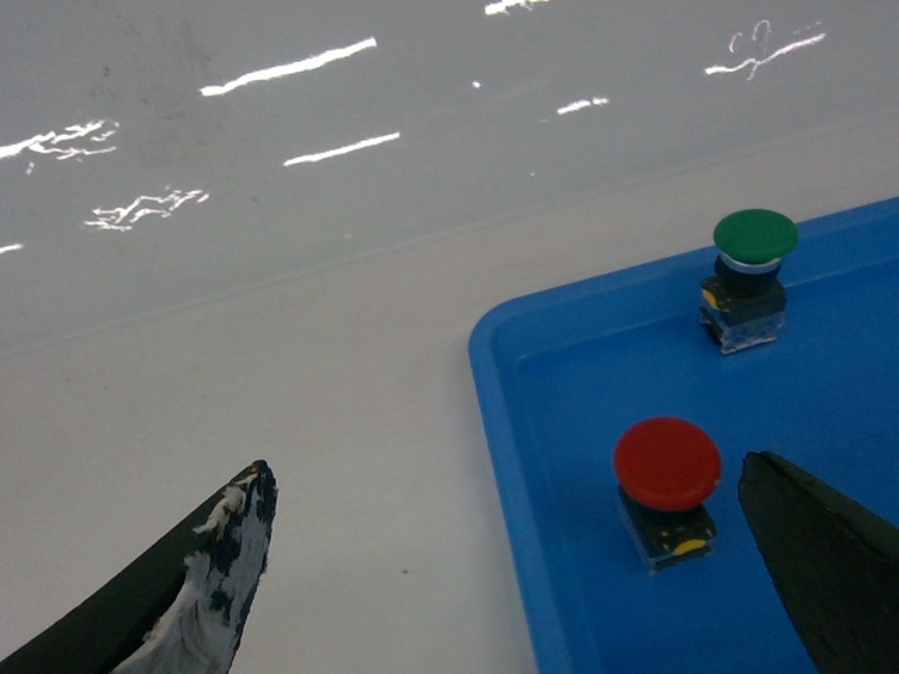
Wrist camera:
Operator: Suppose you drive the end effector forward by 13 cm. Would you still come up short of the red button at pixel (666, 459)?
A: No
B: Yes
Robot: A: No
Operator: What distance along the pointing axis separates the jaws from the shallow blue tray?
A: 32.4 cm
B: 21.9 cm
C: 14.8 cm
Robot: B: 21.9 cm
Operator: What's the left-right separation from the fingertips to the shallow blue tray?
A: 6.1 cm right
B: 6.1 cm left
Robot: A: 6.1 cm right
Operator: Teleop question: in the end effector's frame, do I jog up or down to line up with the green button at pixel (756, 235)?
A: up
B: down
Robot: B: down
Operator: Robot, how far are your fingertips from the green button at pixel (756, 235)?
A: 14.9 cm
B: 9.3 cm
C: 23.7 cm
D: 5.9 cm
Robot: C: 23.7 cm
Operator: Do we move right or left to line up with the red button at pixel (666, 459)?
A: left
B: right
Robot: B: right
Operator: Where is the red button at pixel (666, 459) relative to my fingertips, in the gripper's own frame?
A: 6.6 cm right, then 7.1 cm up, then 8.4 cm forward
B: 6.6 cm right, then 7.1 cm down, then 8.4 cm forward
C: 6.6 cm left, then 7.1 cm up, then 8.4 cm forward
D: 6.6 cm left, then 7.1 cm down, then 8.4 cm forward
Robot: B: 6.6 cm right, then 7.1 cm down, then 8.4 cm forward
